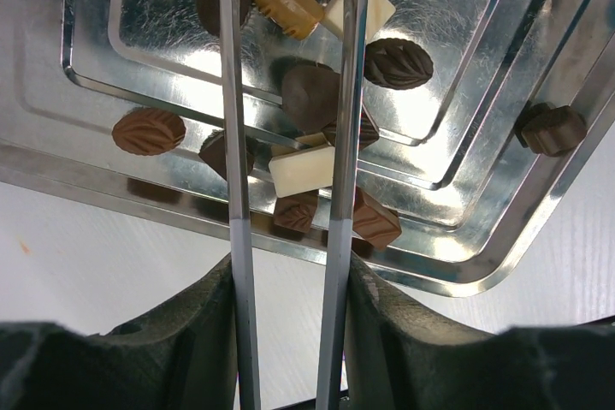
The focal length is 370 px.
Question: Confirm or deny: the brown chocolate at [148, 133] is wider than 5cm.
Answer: no

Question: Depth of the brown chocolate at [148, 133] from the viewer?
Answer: 18.8cm

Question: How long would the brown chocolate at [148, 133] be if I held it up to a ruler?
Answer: 3.6cm

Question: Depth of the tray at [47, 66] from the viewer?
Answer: 18.8cm

